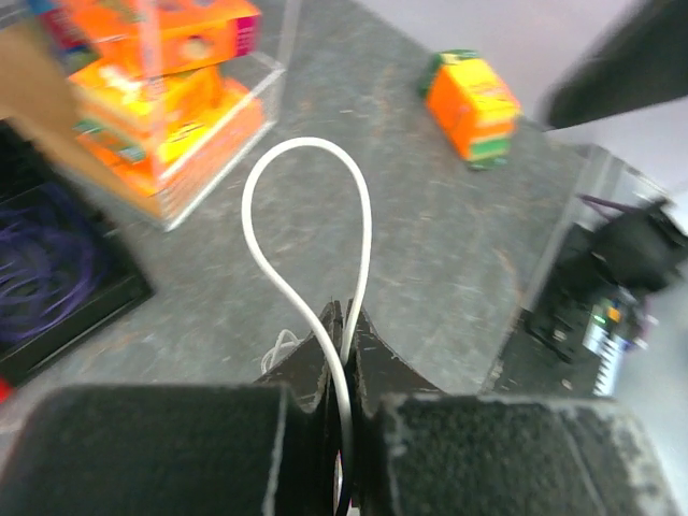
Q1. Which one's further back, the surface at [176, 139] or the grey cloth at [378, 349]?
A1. There isn't a grey cloth in this view.

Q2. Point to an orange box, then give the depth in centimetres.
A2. [473, 97], 54.8 cm

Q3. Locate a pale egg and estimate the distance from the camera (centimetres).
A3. I don't see any pale egg in this image.

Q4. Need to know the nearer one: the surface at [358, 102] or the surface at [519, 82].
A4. Pretty sure it's the surface at [358, 102].

